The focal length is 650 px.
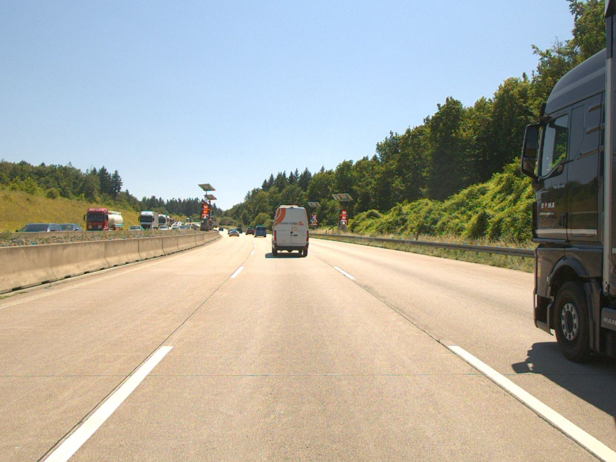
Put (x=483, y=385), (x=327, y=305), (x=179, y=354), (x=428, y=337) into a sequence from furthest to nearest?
1. (x=327, y=305)
2. (x=428, y=337)
3. (x=179, y=354)
4. (x=483, y=385)

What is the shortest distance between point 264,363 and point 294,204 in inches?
1213

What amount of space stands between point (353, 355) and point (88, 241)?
21.1 meters

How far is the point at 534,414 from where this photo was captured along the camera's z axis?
5.41 m

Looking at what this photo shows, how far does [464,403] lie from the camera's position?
5648 millimetres

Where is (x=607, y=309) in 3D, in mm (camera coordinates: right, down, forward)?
(3164, 787, 6858)

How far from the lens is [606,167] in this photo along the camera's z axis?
22.6 feet

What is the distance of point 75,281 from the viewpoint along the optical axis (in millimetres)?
18598

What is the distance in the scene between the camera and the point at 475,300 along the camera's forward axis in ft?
46.4

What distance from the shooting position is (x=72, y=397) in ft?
19.5

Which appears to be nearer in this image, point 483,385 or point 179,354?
point 483,385

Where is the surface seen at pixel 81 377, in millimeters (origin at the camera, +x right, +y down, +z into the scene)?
(-2355, 1449, 6738)

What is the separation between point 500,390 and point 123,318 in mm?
6947

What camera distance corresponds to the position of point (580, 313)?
7787 millimetres

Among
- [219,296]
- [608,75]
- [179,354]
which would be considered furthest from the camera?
[219,296]

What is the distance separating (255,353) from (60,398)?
8.78 feet

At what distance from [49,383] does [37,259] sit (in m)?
12.2

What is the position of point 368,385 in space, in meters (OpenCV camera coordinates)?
(0.60, 1.45, 6.41)

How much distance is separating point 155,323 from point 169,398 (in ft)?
15.6

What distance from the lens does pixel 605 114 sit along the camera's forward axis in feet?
23.8

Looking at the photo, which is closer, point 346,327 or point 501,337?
point 501,337

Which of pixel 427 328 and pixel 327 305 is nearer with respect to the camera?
pixel 427 328

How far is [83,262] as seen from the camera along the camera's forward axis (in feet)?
71.7
